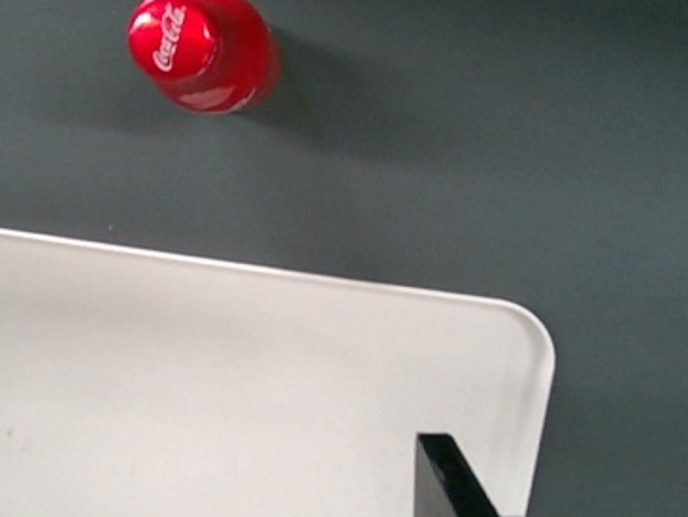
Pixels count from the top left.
**What's the remaining forward stroke to the tray near (198,423)? I need it in centimetres. Answer in a sentence.**
The remaining forward travel before the fingers are even with the tray near (198,423) is 26.8cm.

**How far are you from the red Coca-Cola bottle near (202,44)? Measure from the fingertips. I need it in centimetres. Answer in a sentence.**
The straight-line distance between the gripper tips and the red Coca-Cola bottle near (202,44) is 12.3cm.

